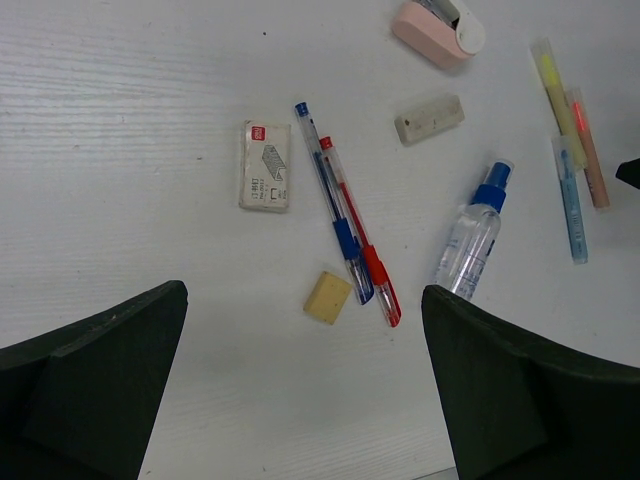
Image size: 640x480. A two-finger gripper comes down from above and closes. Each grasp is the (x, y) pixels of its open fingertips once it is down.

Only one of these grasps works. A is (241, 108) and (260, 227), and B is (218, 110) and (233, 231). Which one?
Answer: A

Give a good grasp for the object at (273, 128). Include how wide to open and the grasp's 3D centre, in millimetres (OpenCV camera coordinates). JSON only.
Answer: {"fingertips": [[223, 164], [300, 171]], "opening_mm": 52, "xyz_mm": [-35, -52, 259]}

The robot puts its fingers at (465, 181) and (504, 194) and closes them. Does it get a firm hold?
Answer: Yes

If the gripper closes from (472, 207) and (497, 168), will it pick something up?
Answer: No

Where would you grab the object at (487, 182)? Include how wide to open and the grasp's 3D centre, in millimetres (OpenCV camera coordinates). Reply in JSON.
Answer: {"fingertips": [[446, 194], [499, 244]], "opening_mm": 67, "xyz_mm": [127, -21, 313]}

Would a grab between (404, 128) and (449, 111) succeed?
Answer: No

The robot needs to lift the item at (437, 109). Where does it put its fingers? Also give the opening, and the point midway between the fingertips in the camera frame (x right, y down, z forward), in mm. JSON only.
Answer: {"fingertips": [[418, 92], [436, 146]], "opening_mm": 43, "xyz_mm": [86, -97, 298]}

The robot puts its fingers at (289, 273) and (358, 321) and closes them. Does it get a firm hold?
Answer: Yes

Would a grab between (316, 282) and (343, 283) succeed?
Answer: No

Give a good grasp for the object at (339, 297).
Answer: [[300, 282], [351, 309]]

